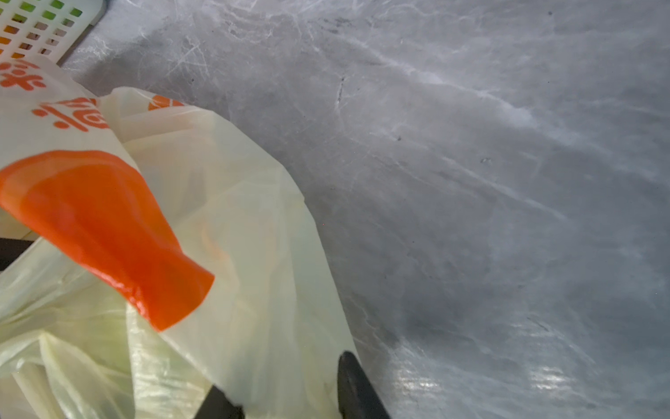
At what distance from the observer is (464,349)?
149 mm

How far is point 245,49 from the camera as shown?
0.177 m

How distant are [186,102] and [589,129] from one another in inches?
8.36

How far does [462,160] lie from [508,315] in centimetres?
6.7

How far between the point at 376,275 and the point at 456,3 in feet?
0.425

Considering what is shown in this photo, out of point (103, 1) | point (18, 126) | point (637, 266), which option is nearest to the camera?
point (18, 126)

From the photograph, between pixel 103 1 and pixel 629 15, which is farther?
pixel 103 1

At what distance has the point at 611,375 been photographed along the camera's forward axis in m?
0.137

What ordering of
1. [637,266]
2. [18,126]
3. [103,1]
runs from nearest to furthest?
1. [18,126]
2. [637,266]
3. [103,1]

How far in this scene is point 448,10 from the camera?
151 millimetres

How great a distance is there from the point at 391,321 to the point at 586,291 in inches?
3.08

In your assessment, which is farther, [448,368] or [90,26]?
[90,26]

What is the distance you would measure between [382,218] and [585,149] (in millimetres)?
85

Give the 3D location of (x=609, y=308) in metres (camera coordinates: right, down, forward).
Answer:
(0.106, 0.036, 0.137)

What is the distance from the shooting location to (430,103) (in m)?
0.152

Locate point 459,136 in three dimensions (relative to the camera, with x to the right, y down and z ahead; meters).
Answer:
(0.057, -0.033, 0.149)

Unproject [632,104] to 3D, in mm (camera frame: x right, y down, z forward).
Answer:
(115, -39, 136)

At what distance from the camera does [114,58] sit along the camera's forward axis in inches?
8.05

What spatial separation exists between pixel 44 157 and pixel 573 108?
0.641 feet

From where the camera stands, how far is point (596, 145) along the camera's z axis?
0.138 m

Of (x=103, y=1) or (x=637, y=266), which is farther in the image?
(x=103, y=1)

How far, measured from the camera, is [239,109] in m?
0.177

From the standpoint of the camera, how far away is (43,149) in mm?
76
